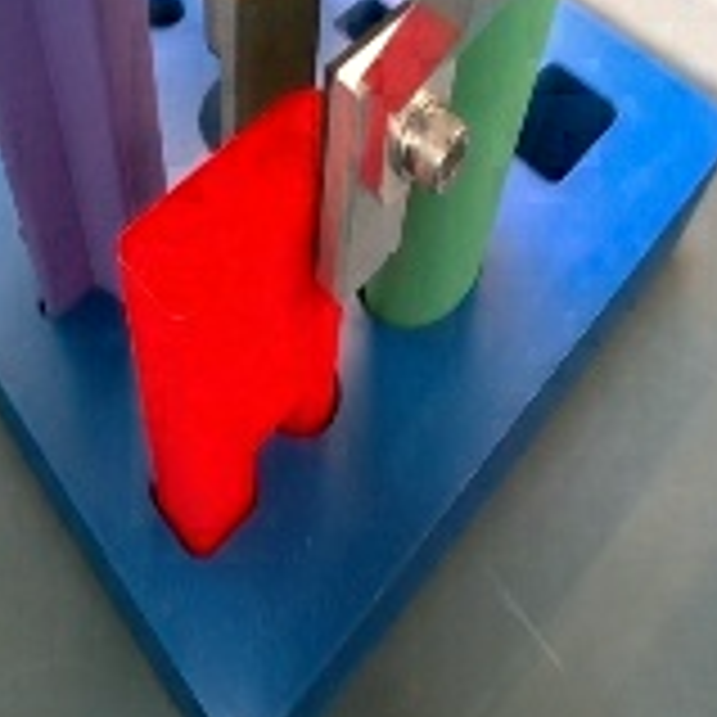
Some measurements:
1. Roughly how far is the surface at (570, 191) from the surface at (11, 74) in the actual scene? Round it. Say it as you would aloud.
seventeen centimetres
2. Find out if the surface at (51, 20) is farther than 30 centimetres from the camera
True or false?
false
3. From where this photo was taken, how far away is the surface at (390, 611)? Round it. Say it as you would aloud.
nineteen centimetres
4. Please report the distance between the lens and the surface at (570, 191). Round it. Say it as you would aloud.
twenty-four centimetres
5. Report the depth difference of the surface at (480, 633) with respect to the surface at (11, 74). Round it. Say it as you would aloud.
eight centimetres
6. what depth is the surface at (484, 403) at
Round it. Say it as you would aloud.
twenty centimetres
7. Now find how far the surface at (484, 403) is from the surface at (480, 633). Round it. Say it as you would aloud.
six centimetres
